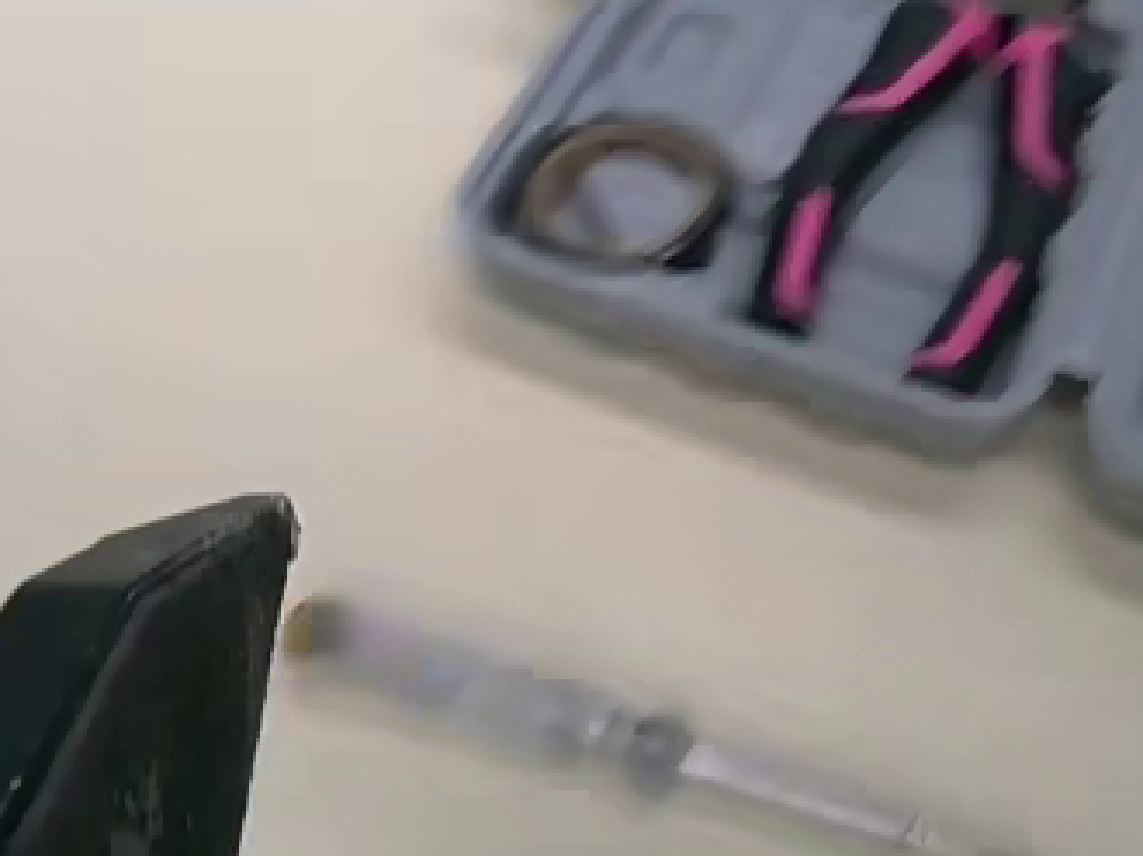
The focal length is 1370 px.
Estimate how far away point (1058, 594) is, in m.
0.245
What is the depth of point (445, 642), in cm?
24.0
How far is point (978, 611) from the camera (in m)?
0.243
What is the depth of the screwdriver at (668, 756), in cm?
22.3
